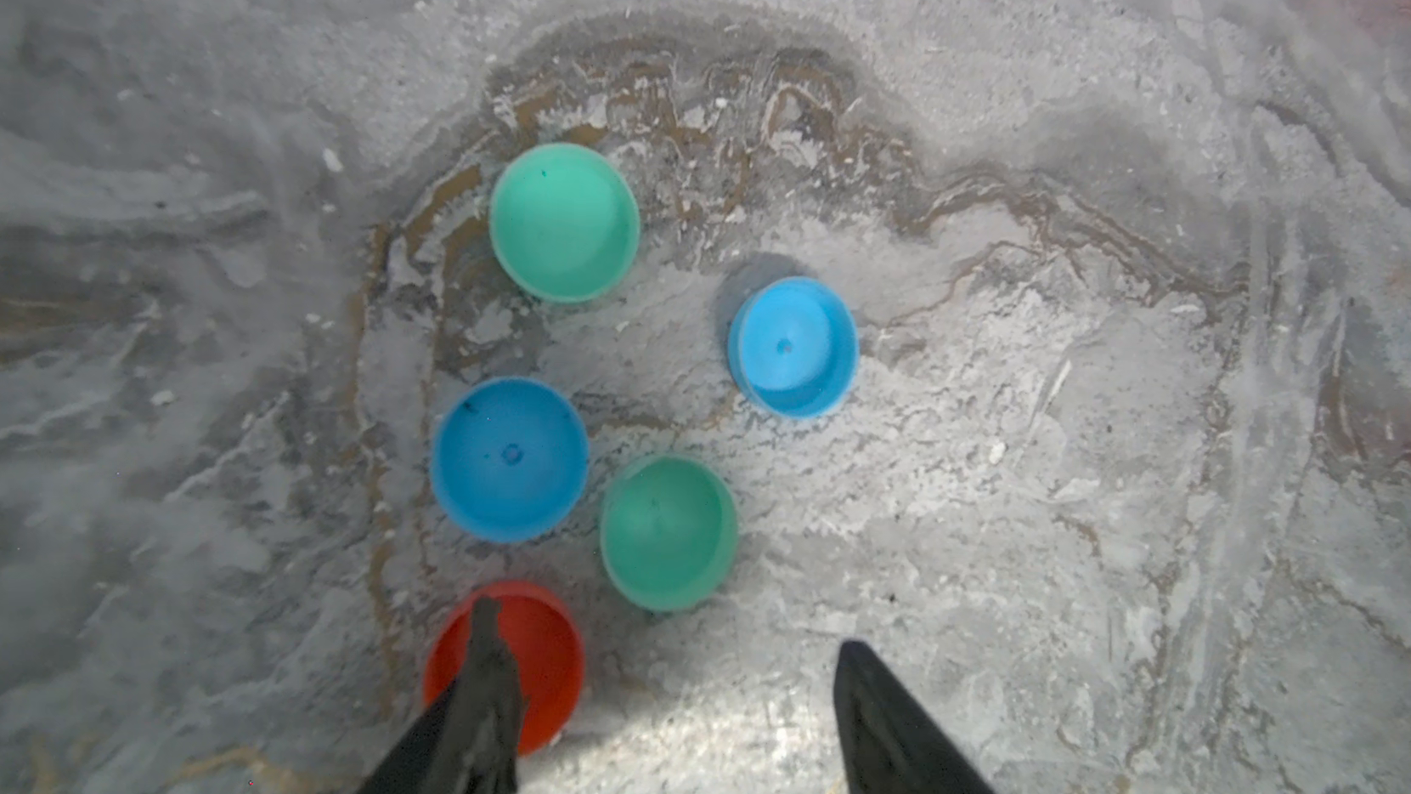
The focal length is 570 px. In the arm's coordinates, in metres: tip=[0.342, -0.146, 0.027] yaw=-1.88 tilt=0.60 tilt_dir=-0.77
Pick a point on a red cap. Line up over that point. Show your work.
Red cap: at (557, 667)
Going straight down, the gripper lands at: (650, 633)
Error right in the image ≈ -0.018 m
Error up in the image ≈ -0.002 m
Image right, in the arm's axes = (cos(yaw), sin(yaw)) = (cos(-1.88), sin(-1.88)) = (-0.304, -0.953)
Image up, in the arm's axes = (-sin(yaw), cos(yaw)) = (0.953, -0.304)
Move = error right × image right + error up × image up = -0.018 × (-0.304, -0.953) + (-0.002) × (0.953, -0.304) = (0.004, 0.018) m
New position = tip + move = (0.342, -0.146) + (0.004, 0.018) = (0.346, -0.128) m
Length of the move = √(0.004² + 0.018²) = 0.018 m
Lined up already (within 0.02 m)? 0.018 < 0.02, so yes
